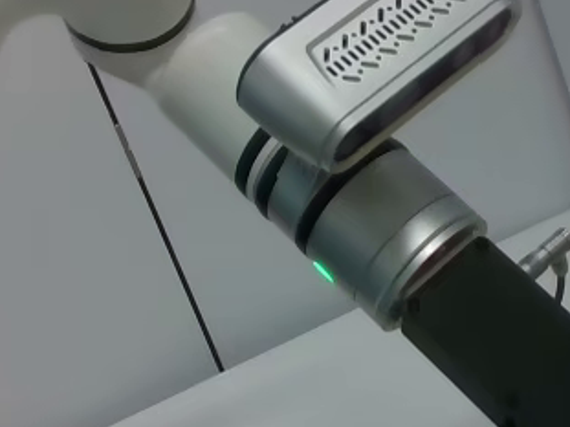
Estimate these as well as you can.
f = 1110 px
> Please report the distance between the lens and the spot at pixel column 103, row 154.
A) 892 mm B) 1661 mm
A)
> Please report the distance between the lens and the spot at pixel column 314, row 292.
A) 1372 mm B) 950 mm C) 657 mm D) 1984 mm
B)
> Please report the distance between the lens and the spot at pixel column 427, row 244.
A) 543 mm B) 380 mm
B)
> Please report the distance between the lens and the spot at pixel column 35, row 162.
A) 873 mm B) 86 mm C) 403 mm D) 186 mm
A)
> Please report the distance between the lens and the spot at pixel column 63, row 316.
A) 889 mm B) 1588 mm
A)
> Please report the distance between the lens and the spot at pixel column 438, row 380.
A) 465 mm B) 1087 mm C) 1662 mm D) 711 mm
D)
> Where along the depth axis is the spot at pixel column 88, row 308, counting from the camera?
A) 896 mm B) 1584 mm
A)
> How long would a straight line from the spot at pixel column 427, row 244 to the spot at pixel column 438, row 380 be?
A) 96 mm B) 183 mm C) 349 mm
C)
